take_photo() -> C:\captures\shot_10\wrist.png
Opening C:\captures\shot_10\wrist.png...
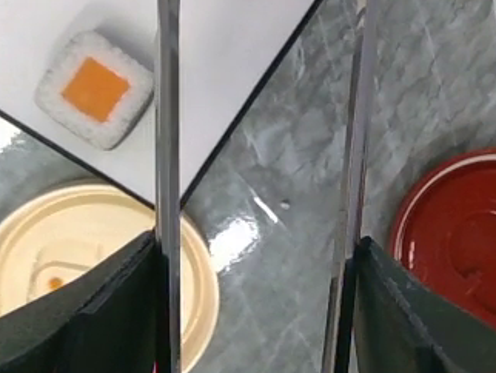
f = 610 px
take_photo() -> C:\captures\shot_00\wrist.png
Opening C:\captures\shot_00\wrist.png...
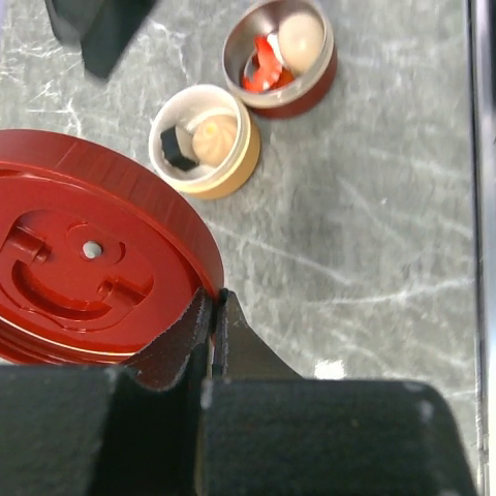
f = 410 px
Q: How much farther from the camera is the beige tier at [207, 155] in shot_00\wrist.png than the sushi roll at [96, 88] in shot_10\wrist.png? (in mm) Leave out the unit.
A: 172
